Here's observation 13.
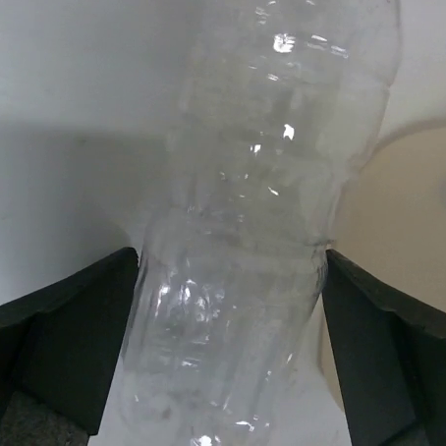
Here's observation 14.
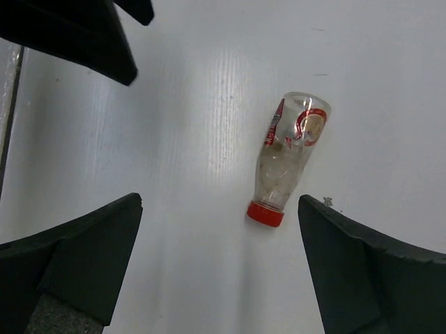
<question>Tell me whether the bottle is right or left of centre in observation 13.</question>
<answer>right</answer>
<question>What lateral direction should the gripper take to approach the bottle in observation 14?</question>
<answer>right</answer>
